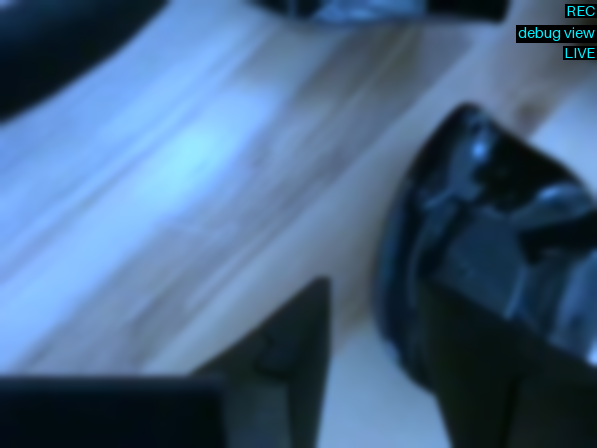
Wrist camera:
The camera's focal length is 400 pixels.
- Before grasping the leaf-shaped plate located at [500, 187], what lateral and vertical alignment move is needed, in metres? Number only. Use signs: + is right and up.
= [0.044, 0.022]
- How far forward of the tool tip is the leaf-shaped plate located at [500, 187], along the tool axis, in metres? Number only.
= 0.036
